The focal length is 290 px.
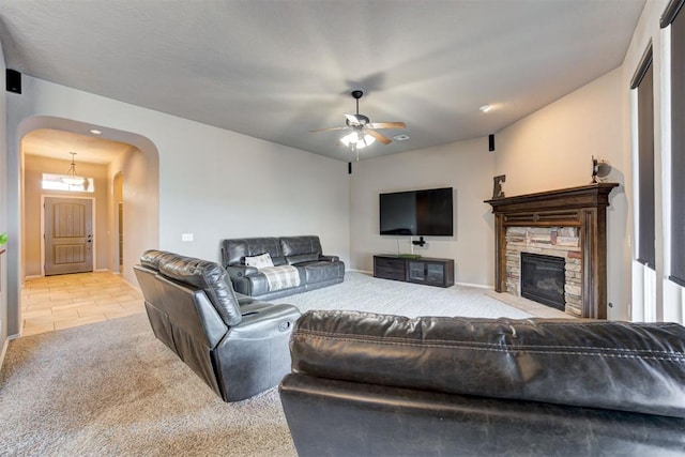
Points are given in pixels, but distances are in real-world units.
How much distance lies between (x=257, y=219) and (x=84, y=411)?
375 centimetres

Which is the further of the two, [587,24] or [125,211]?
[125,211]

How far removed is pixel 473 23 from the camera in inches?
90.0

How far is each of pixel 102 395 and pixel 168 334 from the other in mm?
546

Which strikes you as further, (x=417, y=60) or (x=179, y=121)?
(x=179, y=121)

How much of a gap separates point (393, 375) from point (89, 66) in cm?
396

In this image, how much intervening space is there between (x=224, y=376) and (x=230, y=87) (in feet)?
9.92

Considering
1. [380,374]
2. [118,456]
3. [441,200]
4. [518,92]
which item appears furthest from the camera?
[441,200]

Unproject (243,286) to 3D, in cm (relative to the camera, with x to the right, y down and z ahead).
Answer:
(-145, 85, 421)

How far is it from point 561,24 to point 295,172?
4.63 m

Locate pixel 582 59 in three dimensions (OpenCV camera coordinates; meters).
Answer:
(2.37, -1.67, 2.83)

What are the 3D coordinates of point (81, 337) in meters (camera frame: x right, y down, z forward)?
(-2.72, 1.14, 3.00)

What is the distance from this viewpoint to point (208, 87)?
3324mm

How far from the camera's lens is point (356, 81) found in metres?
3.16

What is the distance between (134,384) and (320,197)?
4946 mm

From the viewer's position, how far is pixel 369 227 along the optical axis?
691 centimetres

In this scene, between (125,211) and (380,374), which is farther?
(125,211)

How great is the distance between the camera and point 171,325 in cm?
230

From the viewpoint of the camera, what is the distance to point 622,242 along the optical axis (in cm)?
301

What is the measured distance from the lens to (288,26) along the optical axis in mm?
2312

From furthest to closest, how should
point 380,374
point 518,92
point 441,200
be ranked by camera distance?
point 441,200, point 518,92, point 380,374

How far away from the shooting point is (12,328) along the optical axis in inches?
117

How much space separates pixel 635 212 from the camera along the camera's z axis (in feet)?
8.99
